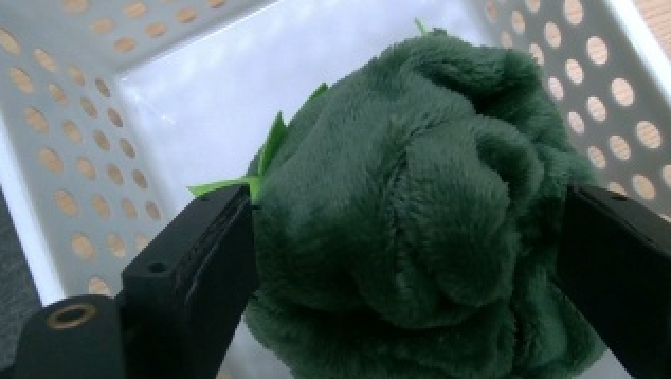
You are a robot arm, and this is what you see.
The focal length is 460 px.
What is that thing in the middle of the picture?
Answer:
A dark green, fuzzy plush or cloth item
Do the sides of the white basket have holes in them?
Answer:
Yes, rows of holes
What is the depth value of the green plush toy at 409,219 (inches)? Number only.
Answer:
3.5
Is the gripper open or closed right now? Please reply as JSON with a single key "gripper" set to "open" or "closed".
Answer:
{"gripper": "open"}
Which object lies further away from the lens, the point at 104,195 or the point at 515,140?
Answer:
point at 104,195
How far into the scene is the point at 574,356, counting from the camera (inches)? Number only.
Answer:
5.1
